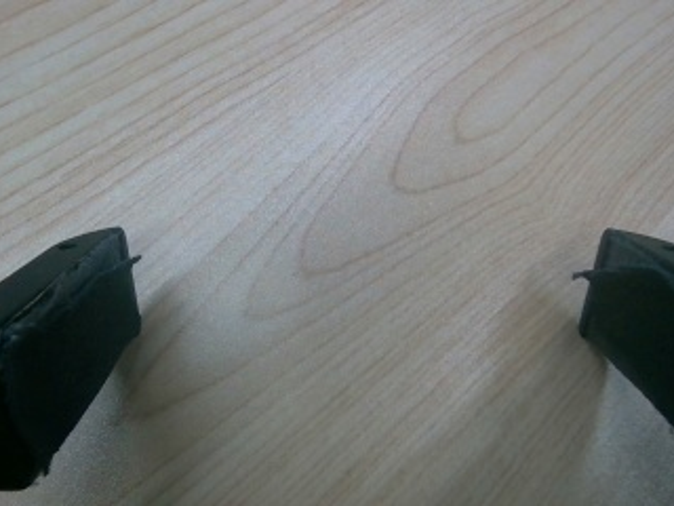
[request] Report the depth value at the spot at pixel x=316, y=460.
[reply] Somewhere near 9.8 centimeters.
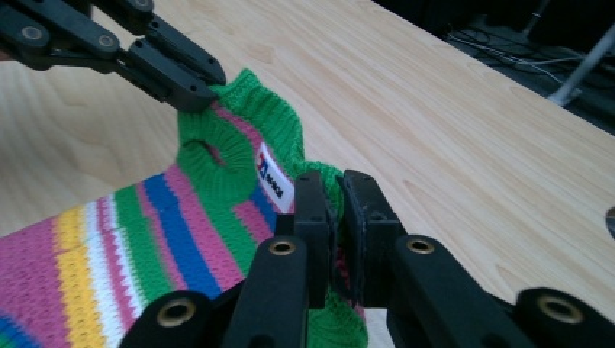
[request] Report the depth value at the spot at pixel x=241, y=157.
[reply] Somewhere near 17.9 centimeters.
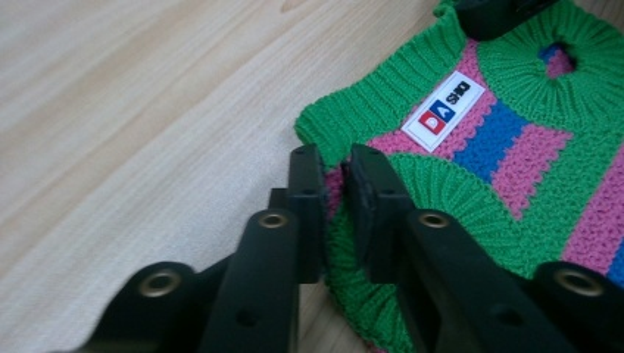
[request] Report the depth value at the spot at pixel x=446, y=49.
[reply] Somewhere near 12.3 centimeters.
